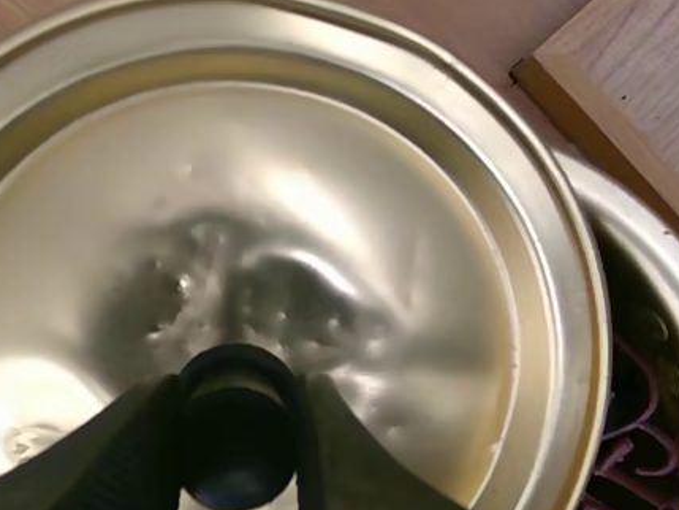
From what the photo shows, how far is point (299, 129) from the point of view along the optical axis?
131 mm

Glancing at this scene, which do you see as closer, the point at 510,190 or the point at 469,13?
the point at 510,190

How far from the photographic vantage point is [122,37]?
12.1 cm

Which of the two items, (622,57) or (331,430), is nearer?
(331,430)

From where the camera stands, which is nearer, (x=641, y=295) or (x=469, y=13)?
(x=641, y=295)

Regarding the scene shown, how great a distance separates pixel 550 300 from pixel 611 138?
81 mm

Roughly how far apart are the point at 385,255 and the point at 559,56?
0.317 feet

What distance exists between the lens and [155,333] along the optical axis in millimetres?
136

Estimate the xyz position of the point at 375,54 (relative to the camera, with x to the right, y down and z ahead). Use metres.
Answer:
(0.007, -0.040, 0.124)

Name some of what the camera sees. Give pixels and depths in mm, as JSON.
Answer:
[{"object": "lid knob", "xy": [236, 407], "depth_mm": 113}]

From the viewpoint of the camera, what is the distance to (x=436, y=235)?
0.448 ft

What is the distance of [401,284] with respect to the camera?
13.8cm

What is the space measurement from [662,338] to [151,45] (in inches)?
5.27

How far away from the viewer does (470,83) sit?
125 millimetres

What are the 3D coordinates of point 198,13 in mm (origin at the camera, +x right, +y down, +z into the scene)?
(-28, -48, 121)

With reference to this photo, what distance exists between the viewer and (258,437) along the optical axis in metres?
0.112

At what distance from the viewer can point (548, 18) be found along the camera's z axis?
210 mm

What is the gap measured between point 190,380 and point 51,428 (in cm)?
4.0
